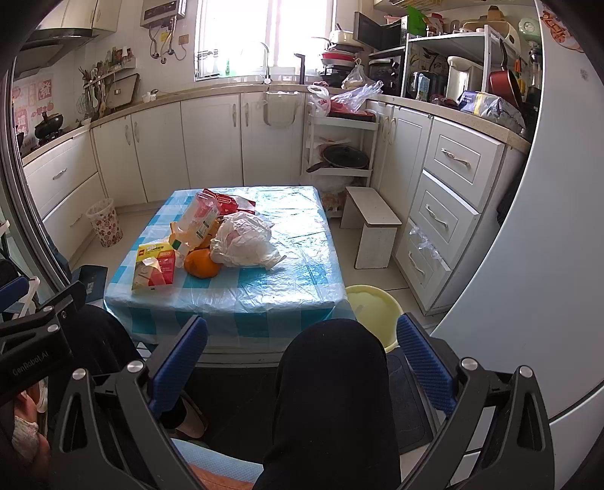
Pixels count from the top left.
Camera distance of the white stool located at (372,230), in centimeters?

94.8 cm

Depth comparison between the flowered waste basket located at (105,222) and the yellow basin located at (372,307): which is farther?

the flowered waste basket

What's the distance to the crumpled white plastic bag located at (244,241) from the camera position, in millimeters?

432 mm

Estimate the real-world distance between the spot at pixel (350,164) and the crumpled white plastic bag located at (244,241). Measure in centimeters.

95.0 cm

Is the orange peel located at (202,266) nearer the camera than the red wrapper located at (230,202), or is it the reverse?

the orange peel

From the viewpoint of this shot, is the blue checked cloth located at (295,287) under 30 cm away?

no

